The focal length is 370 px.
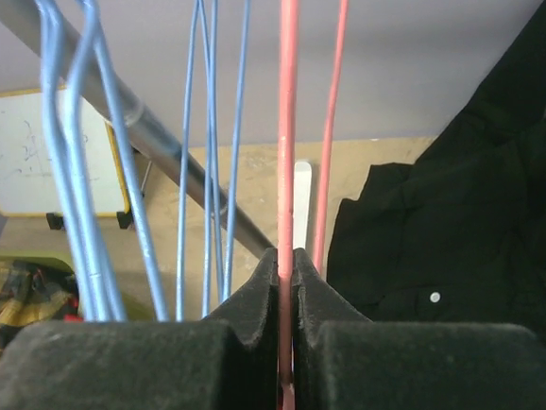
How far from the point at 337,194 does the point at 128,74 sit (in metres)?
0.354

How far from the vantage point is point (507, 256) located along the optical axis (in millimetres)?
393

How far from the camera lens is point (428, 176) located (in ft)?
1.621

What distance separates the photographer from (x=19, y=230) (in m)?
0.709

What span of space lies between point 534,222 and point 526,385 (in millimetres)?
415

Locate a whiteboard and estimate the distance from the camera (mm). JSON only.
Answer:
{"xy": [37, 164], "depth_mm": 648}

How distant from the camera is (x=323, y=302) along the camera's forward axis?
88mm

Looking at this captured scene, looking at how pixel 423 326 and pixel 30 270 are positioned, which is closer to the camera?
pixel 423 326

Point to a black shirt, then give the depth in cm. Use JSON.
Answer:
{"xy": [452, 221], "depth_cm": 46.1}

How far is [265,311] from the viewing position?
8.4 centimetres

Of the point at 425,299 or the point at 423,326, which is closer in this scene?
the point at 423,326

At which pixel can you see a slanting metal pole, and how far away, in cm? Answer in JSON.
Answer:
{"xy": [160, 141], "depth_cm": 22.4}

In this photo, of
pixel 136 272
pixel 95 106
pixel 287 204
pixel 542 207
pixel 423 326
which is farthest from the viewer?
pixel 136 272

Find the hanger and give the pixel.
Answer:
(287, 127)

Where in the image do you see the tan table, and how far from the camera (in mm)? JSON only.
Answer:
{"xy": [254, 183], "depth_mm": 615}

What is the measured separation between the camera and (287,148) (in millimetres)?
118

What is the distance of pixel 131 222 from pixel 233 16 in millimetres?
377

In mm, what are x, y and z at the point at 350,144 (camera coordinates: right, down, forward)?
(126, -98, 599)

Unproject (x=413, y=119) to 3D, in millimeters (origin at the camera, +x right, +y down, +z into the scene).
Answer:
(210, -128, 548)

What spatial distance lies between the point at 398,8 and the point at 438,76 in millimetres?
117

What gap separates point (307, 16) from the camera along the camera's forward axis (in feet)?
1.407

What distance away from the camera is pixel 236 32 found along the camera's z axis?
0.461 meters
